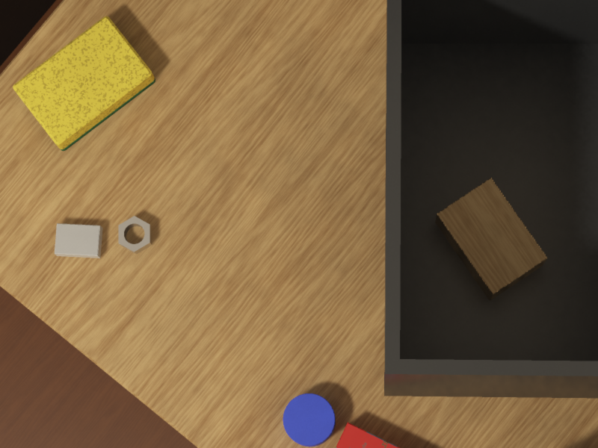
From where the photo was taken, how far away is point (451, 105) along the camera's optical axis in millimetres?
1437

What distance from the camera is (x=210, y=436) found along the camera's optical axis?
140.5 centimetres

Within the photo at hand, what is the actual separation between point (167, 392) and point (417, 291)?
0.712ft

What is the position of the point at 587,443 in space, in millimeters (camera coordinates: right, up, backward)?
(229, -174, -1390)

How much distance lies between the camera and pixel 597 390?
1315 millimetres

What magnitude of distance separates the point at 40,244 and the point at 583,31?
47.2cm

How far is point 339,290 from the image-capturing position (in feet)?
4.66

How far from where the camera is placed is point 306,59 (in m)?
1.45

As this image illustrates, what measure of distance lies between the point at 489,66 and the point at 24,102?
1.252ft

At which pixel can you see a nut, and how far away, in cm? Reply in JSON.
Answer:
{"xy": [131, 224], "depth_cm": 142.4}

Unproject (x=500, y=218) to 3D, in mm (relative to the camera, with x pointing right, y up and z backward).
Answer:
(158, 4, -1377)

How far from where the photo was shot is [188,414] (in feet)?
4.62

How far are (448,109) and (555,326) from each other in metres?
0.20

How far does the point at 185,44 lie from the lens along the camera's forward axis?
1.46 meters

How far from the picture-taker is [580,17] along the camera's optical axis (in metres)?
1.36

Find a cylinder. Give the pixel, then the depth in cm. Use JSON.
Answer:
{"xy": [309, 420], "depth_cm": 137.7}
